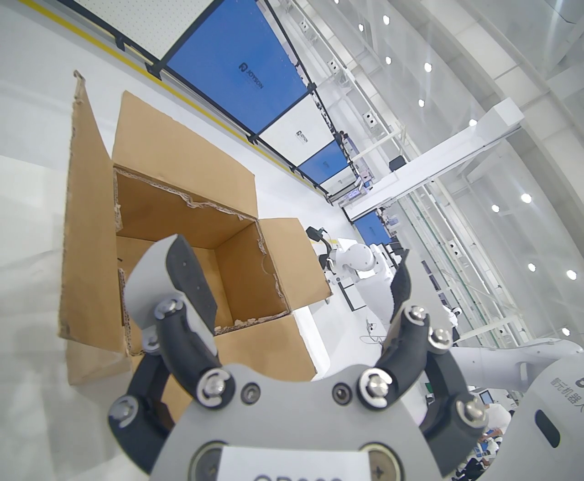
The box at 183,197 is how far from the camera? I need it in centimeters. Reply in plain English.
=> It's 35.9 centimeters away.
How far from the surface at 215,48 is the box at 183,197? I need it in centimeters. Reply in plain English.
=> 226.9 centimeters
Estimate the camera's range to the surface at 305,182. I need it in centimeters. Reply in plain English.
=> Estimated at 443.8 centimeters.
